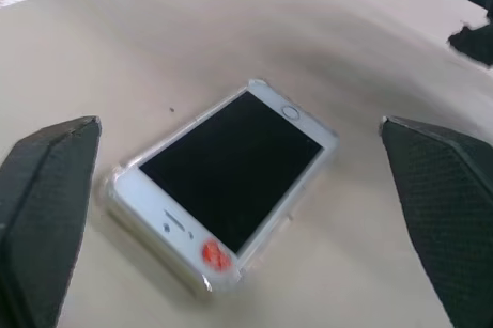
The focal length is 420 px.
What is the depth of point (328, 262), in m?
0.162
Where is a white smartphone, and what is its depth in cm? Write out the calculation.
Position in the image: (209, 192)
Endpoints: (169, 137), (282, 222)
Span in pixels = √((282 - 169)² + (222 - 137)²) = 141 px
Physical span ≈ 5.7 cm
Distance = focal length · physical span / span in pixels = 420 · 5.7 / 141 = 17.0 cm
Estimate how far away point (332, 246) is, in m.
0.169
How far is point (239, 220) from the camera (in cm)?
15.6
